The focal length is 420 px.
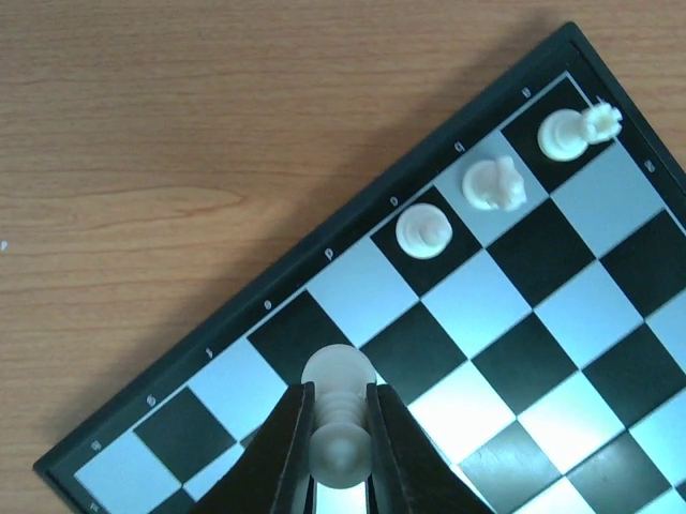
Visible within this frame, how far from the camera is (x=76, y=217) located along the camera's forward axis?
18.0 cm

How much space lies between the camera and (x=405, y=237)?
0.15 meters

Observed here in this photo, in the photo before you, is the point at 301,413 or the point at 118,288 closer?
the point at 301,413

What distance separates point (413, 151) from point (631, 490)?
16.5cm

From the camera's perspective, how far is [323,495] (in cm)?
17.3

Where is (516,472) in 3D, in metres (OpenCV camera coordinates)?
(0.073, 0.088, 0.170)

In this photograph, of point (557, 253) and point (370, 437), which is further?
point (557, 253)

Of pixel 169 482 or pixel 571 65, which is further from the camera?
pixel 169 482

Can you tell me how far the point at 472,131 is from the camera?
0.16m

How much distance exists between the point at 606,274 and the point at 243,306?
0.465 feet

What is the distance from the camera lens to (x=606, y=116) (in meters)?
0.13

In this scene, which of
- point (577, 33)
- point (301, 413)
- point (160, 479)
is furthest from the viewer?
point (160, 479)

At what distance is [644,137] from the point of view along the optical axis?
156 mm

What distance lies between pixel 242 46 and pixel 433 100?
0.08 meters

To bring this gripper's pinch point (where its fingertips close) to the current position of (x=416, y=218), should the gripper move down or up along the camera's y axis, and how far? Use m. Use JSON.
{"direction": "up", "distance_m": 0.049}

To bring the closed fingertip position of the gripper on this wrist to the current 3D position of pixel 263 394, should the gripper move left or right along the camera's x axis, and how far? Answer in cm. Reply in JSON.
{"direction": "left", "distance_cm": 3.1}

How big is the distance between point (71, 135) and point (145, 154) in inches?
1.29

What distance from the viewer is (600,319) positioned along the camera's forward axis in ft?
0.54

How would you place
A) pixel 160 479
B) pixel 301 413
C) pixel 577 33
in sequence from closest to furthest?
pixel 301 413 → pixel 577 33 → pixel 160 479

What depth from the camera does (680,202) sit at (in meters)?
0.16

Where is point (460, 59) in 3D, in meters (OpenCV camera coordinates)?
(0.049, -0.081, 0.169)

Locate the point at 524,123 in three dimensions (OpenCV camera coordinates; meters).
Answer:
(0.069, -0.051, 0.156)

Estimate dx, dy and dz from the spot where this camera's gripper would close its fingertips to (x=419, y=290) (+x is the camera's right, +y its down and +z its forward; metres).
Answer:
(0.031, -0.022, 0.068)

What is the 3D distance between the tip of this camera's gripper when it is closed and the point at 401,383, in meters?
0.08

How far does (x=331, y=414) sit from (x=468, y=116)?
122 mm

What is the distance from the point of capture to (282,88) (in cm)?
17.2

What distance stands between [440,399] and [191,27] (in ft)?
0.60
